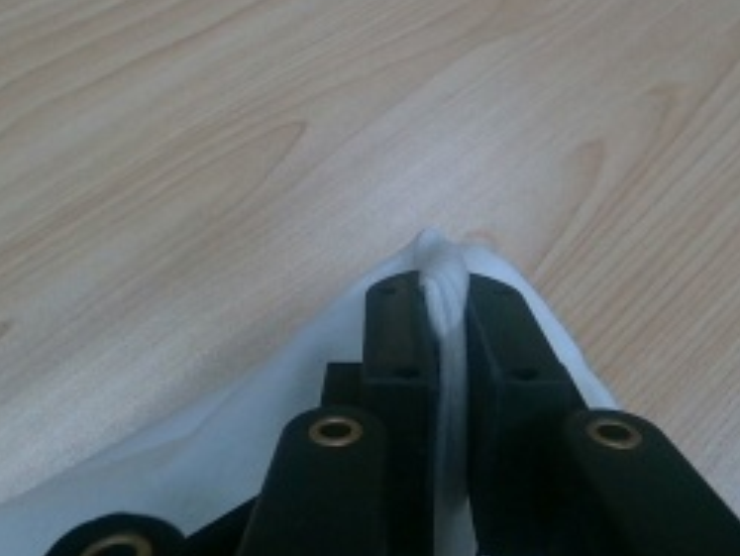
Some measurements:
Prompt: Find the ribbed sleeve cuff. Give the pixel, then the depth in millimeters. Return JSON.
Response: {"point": null, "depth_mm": null}

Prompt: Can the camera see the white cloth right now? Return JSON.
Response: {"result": true}

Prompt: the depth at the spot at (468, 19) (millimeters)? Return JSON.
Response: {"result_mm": 218}

